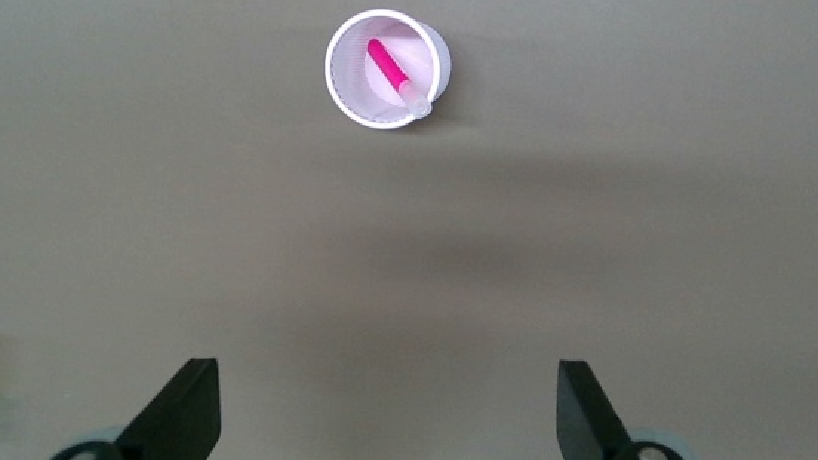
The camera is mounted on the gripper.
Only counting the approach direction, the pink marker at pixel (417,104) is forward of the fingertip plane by 25.8 centimeters.
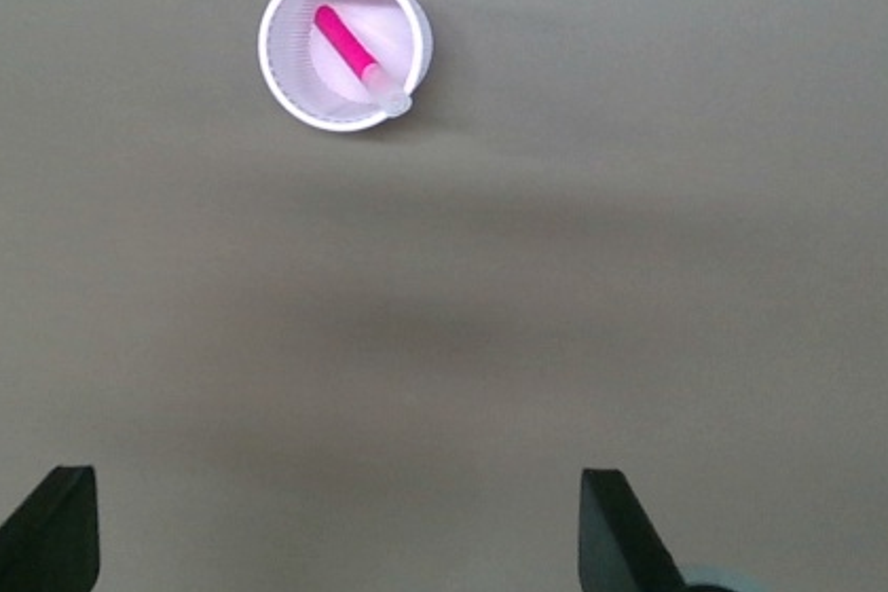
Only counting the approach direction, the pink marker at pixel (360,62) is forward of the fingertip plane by 31.2 centimeters.
